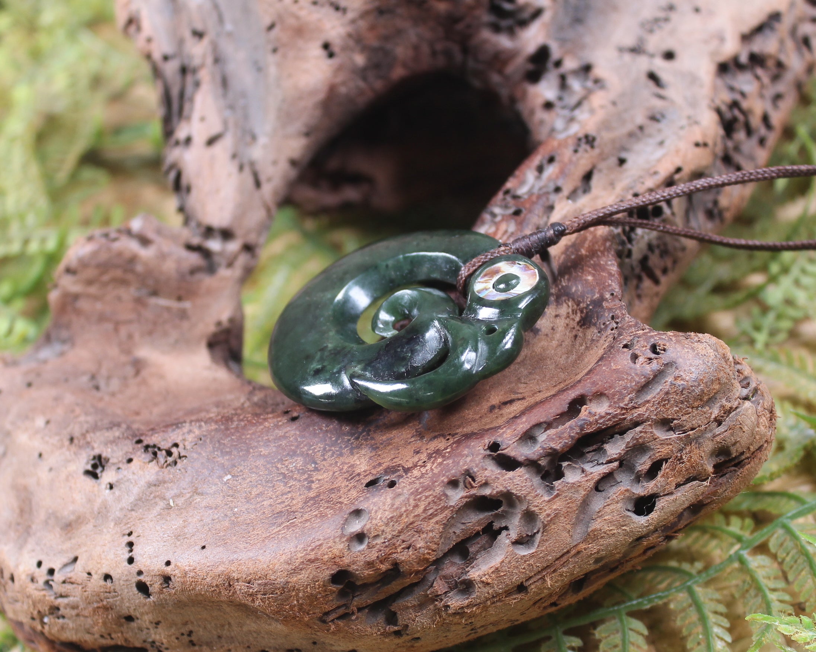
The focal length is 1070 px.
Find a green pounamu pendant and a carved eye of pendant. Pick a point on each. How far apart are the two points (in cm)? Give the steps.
Green pounamu pendant: at (411, 302), depth ≈ 16.8 cm
Carved eye of pendant: at (505, 280), depth ≈ 16.2 cm
Offset in the image plane ≈ 1.5 cm
Depth offset = 16.8 − 16.2 = 0.6 cm
Distance = √(offset in the image plane² + depth offset²) = √(1.5² + 0.6²) = 1.6 cm
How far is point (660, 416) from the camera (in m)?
0.153
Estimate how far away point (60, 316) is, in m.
0.207
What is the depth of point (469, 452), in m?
0.156
